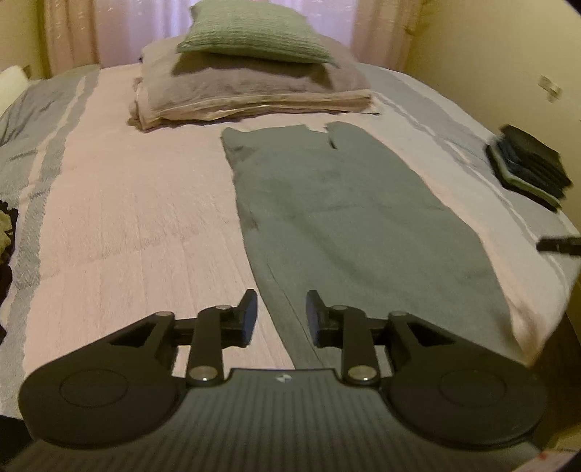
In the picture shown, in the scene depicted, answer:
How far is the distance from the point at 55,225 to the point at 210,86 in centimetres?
47.9

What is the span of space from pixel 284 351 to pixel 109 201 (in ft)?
1.373

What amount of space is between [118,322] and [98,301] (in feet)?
0.174

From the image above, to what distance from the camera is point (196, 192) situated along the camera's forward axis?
0.478m

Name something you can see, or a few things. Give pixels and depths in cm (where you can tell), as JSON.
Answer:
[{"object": "long grey-green garment", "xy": [345, 217]}, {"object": "green pillow", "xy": [251, 32], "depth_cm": 52.9}, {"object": "bed", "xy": [120, 217], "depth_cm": 41.8}]

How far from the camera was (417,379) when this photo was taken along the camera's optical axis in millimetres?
58

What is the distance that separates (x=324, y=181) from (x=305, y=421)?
0.509 meters

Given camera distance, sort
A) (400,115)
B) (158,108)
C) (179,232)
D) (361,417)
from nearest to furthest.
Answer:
(361,417)
(179,232)
(158,108)
(400,115)

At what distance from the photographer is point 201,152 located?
0.557 meters

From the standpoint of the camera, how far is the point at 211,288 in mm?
364

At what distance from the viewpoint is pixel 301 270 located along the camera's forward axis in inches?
15.62

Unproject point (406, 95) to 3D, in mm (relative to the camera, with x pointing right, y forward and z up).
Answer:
(519, 1005, 662)

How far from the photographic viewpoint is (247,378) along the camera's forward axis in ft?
0.205

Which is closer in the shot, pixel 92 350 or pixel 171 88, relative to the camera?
pixel 92 350

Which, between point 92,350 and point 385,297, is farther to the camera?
point 385,297

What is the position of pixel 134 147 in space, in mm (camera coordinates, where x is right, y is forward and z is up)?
(-372, 548, 231)

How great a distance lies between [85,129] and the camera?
0.596 meters

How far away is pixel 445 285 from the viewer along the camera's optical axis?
41.3 centimetres
